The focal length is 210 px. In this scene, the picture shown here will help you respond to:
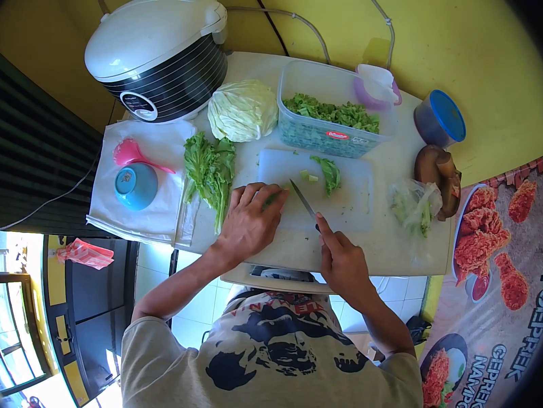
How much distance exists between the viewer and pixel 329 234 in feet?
1.10

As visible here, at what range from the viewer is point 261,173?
39.2cm

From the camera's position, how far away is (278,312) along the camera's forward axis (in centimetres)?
30.9

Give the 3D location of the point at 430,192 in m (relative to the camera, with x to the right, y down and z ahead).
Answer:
(0.318, -0.022, 0.326)

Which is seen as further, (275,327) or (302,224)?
(302,224)

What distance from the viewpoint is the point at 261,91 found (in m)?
0.34

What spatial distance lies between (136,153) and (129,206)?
0.12m

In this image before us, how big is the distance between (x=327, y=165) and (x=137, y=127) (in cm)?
43.6

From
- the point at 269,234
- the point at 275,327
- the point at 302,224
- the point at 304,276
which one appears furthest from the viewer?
the point at 304,276

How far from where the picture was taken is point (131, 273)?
1.16 metres

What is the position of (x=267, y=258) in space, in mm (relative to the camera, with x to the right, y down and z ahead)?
(-6, 103, 390)

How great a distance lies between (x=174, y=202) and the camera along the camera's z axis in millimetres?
378

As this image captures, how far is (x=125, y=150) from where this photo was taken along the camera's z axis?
1.209ft

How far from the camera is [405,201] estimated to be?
1.236 ft

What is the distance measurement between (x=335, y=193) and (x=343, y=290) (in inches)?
7.29

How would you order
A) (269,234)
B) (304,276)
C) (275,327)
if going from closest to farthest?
(275,327)
(269,234)
(304,276)

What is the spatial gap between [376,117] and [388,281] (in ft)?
4.94

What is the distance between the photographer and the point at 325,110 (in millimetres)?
373

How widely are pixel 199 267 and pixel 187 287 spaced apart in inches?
1.72

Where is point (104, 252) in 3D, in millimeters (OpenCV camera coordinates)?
(-832, 249, 783)

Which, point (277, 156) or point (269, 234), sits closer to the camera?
point (269, 234)

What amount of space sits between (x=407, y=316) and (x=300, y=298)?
5.901 ft
